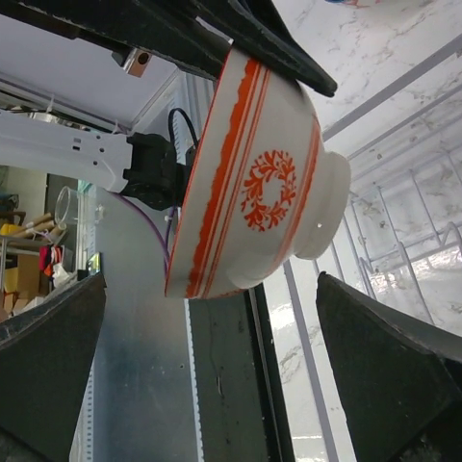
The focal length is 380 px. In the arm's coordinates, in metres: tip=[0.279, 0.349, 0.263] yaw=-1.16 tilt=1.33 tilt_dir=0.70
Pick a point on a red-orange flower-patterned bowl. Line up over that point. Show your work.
Red-orange flower-patterned bowl: at (267, 196)
Spot straight below the gripper: (210, 284)
Offset right in the image ~ 0.037 m
Offset up in the image ~ 0.023 m
Image right, in the arm's axes = (cos(yaw), sin(yaw)) = (cos(-1.16), sin(-1.16)) = (0.399, -0.917)
Image up, in the arm's axes = (-sin(yaw), cos(yaw)) = (0.917, 0.399)
Move = offset right * image right + offset up * image up = 0.037 * (0.399, -0.917) + 0.023 * (0.917, 0.399) = (0.036, -0.025) m
New position = tip + move = (0.279, 0.349) + (0.036, -0.025) = (0.315, 0.324) m
Length of the move = sqrt(0.036**2 + (-0.025)**2) = 0.044 m
Lined up already (within 0.02 m)? 0.044 >= 0.02, so no
